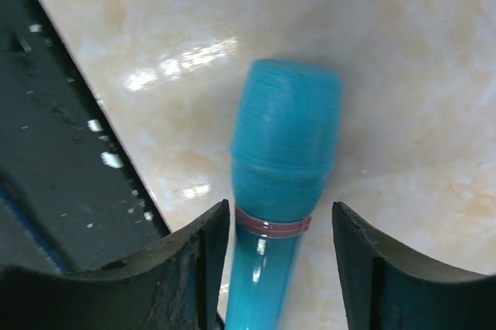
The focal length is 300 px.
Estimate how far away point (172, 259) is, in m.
0.077
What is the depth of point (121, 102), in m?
0.140
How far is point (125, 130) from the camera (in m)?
0.145
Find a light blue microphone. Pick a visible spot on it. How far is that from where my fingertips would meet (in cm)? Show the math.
Where the fingertips would meet: pixel (280, 207), depth ~ 14.9 cm
Light blue microphone: pixel (289, 116), depth ~ 10.7 cm
Ahead = object depth - fingertip depth = 10.7 - 14.9 = -4.2 cm
Right of the fingertips ~ 0.4 cm
Down from the fingertips ~ -3.9 cm
Total distance = sqrt(ahead**2 + right**2 + down**2) = sqrt((-4.2)**2 + 0.4**2 + (-3.9)**2) = 5.7 cm
